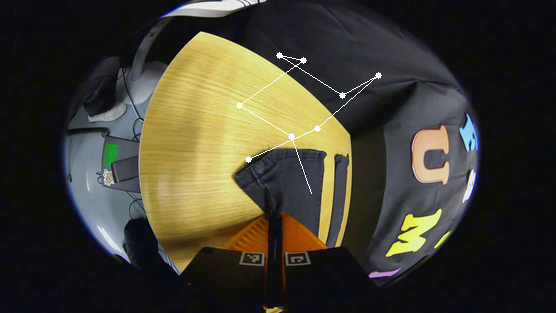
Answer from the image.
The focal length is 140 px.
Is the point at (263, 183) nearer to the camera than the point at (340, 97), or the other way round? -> the point at (263, 183)
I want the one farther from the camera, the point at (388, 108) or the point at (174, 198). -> the point at (388, 108)
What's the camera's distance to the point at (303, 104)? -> 0.223 m
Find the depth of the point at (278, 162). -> 0.154 m
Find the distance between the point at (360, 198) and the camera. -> 0.573 m
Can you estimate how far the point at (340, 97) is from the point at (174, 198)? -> 0.770 m
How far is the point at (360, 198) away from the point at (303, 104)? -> 0.606 m
